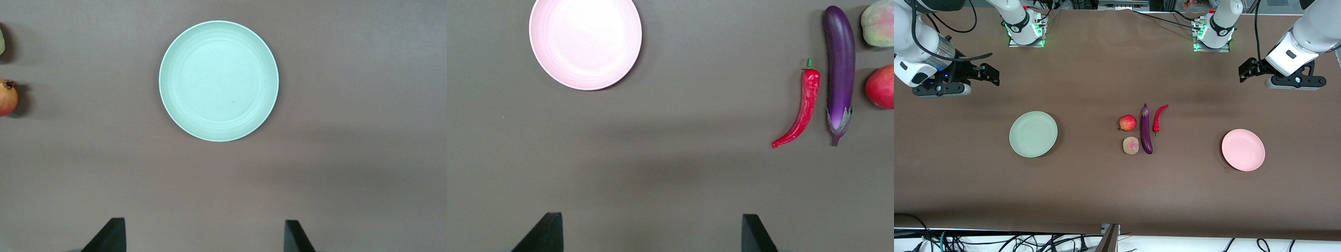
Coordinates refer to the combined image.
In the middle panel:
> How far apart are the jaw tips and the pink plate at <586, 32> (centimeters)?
Roughly 44.8cm
